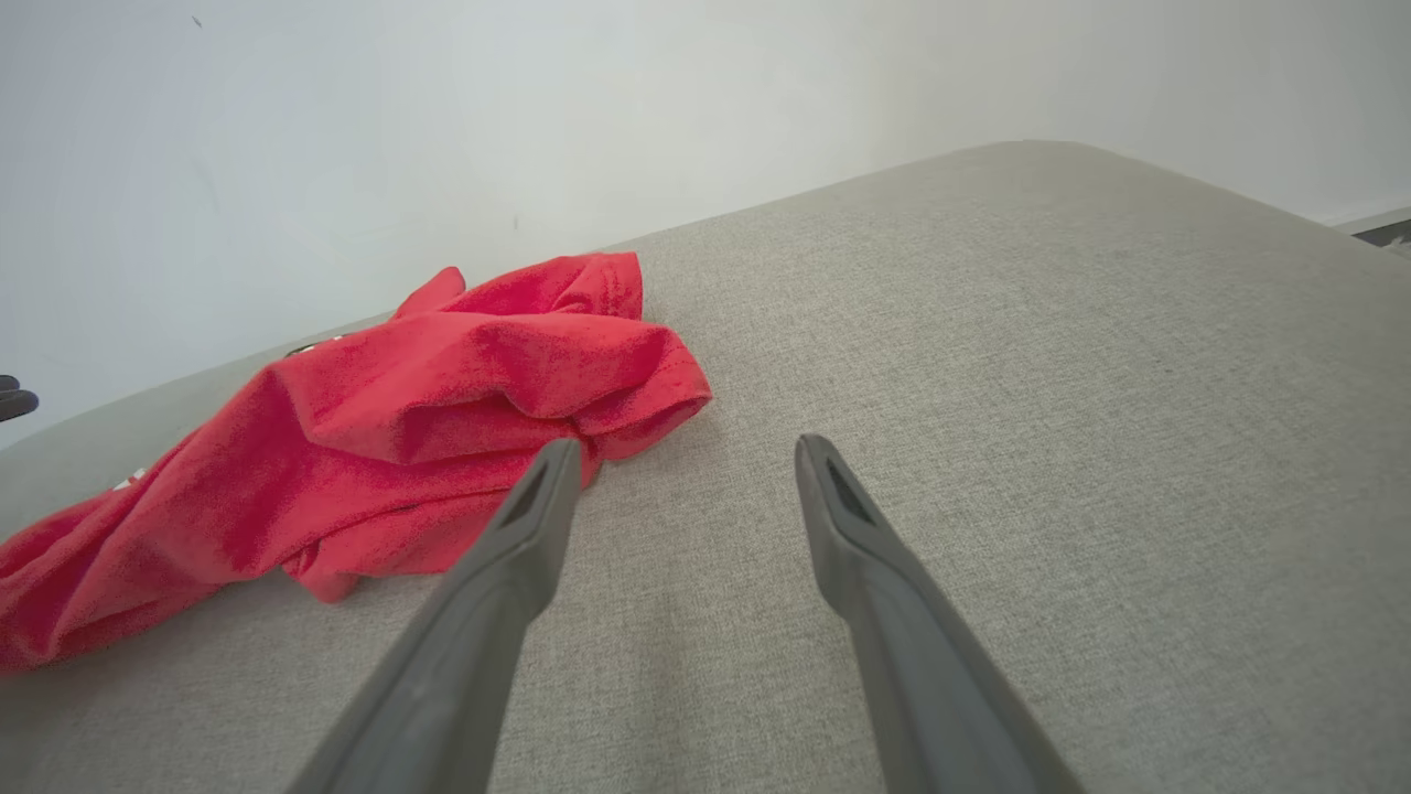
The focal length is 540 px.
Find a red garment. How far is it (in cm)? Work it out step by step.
Position in the image: (340, 481)
Endpoints: (267, 367), (381, 576)
Apparent size = √((381 − 267)² + (576 − 367)²) = 238 px
Real size ≈ 7.6 cm
Distance from the camera = focal length × real size / apparent size = 540 × 7.6 / 238 = 17.2 cm
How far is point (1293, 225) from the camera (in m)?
0.248
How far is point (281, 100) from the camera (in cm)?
47.7
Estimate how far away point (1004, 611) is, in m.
0.149
